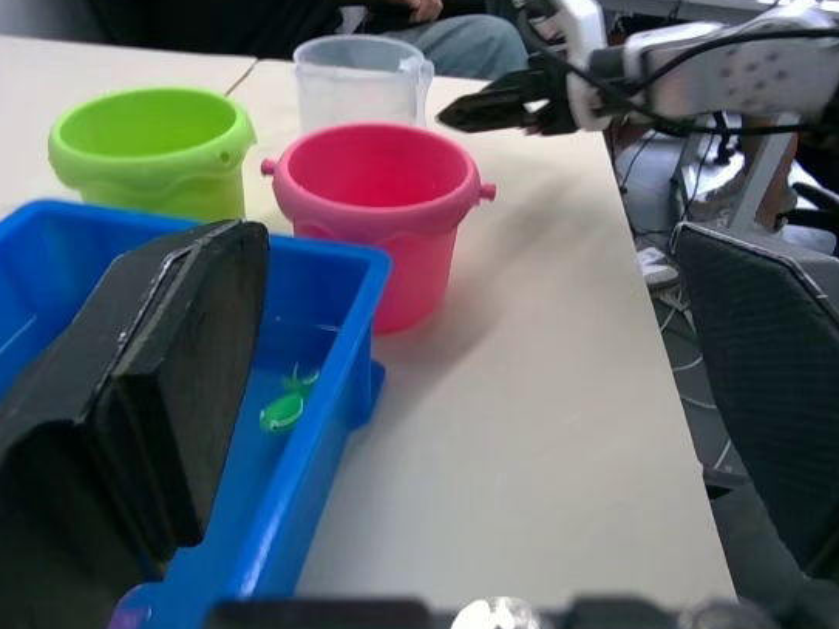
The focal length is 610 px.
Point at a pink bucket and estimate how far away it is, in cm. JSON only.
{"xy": [393, 189], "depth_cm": 39.2}
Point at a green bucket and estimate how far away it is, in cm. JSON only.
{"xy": [176, 178], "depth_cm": 33.2}
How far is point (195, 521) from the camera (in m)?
0.069
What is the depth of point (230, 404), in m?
0.079
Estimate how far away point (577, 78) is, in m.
0.428
